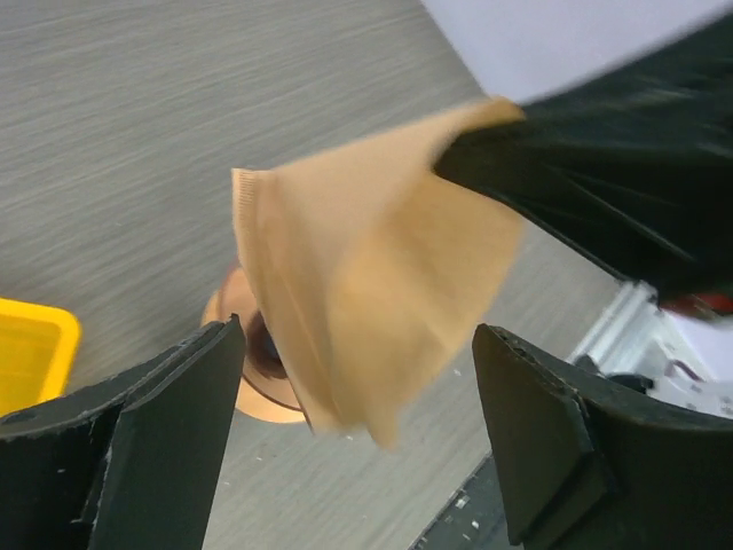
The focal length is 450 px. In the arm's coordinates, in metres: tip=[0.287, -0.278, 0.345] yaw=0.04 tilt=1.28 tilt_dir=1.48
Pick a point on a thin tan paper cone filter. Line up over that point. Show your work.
Thin tan paper cone filter: at (375, 260)
Where the gripper would land: (355, 333)
Offset right in the picture ≈ 0.004 m
Offset up in the picture ≈ 0.024 m
Picture right, in the arm's axes = (cos(yaw), sin(yaw)) = (cos(0.04), sin(0.04)) = (0.999, 0.040)
Picture up, in the arm's axes = (-sin(yaw), cos(yaw)) = (-0.040, 0.999)
Move = offset right * picture right + offset up * picture up = 0.004 * (0.999, 0.040) + 0.024 * (-0.040, 0.999) = (0.003, 0.024) m
Goal = tip + move = (0.287, -0.278) + (0.003, 0.024) = (0.290, -0.254) m
Distance to move = sqrt(0.003^2 + 0.024^2) = 0.024 m
Lined up already (within 0.02 m)? 0.024 >= 0.02, so no
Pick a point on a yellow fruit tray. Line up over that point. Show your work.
Yellow fruit tray: at (39, 335)
Where the gripper would land: (355, 333)
Offset right in the picture ≈ -0.157 m
Offset up in the picture ≈ 0.055 m
Picture right, in the arm's axes = (cos(yaw), sin(yaw)) = (cos(0.04), sin(0.04)) = (0.999, 0.040)
Picture up, in the arm's axes = (-sin(yaw), cos(yaw)) = (-0.040, 0.999)
Move = offset right * picture right + offset up * picture up = -0.157 * (0.999, 0.040) + 0.055 * (-0.040, 0.999) = (-0.159, 0.049) m
Goal = tip + move = (0.287, -0.278) + (-0.159, 0.049) = (0.128, -0.229) m
Distance to move = sqrt((-0.159)^2 + 0.049^2) = 0.166 m
Lined up already (within 0.02 m)? 0.166 >= 0.02, so no
